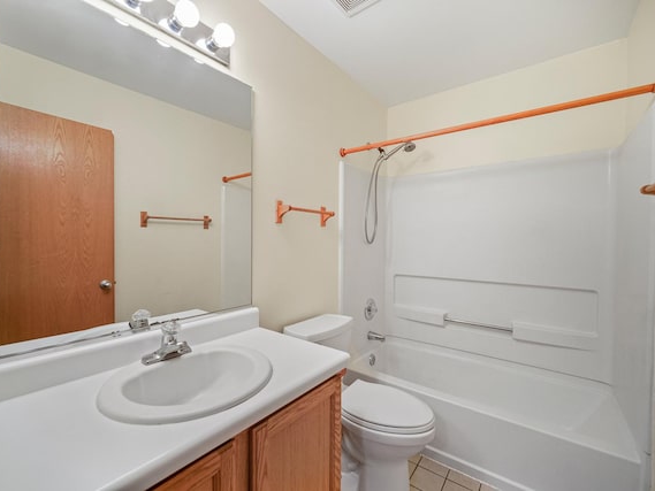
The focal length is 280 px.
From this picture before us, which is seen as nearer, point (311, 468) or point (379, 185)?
point (311, 468)

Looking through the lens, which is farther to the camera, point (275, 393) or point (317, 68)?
point (317, 68)

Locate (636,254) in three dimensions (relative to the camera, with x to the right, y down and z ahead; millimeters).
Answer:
(1434, 42, 1335)

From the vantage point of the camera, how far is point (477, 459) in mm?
1514

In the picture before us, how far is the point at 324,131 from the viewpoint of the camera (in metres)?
1.80

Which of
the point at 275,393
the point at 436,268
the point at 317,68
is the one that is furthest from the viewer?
the point at 436,268

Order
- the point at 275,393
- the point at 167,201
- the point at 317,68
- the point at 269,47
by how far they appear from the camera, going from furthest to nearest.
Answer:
1. the point at 317,68
2. the point at 269,47
3. the point at 167,201
4. the point at 275,393

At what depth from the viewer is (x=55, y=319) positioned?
0.84m

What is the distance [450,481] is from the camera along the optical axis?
1.52 metres

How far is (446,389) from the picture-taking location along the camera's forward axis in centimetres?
209

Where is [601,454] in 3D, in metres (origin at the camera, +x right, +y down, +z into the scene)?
(1.15, 0.88, 1.21)

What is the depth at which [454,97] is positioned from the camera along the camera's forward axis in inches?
84.5

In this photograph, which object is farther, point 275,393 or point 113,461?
point 275,393

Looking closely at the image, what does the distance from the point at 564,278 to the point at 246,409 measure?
1.99m

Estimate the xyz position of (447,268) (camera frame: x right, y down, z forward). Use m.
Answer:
(0.91, 0.17, 2.16)

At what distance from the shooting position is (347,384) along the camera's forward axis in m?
1.77

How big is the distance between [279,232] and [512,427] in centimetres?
152

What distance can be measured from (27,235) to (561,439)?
217 centimetres

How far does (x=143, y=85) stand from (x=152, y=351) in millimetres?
957

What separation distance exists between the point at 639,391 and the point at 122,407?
1.92m

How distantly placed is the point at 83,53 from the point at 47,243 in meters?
0.60

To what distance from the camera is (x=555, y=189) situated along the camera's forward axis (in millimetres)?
1809

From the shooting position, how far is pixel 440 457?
163cm
